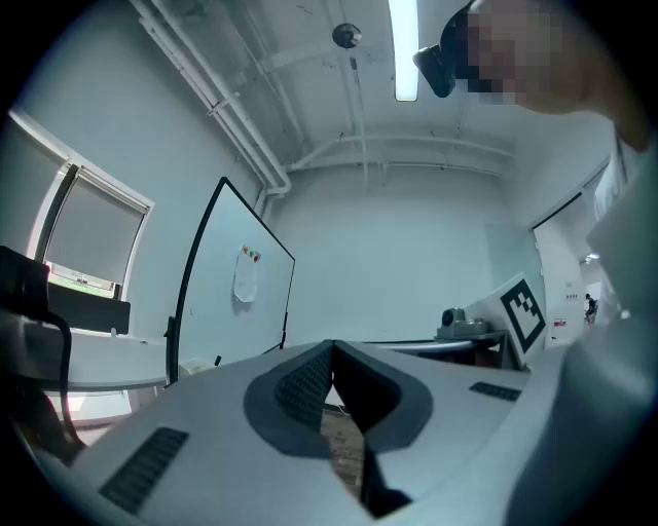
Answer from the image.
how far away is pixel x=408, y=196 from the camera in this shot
1.93 m

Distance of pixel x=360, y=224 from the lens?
1.97 m

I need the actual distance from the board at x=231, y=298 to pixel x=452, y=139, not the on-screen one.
2.79 m

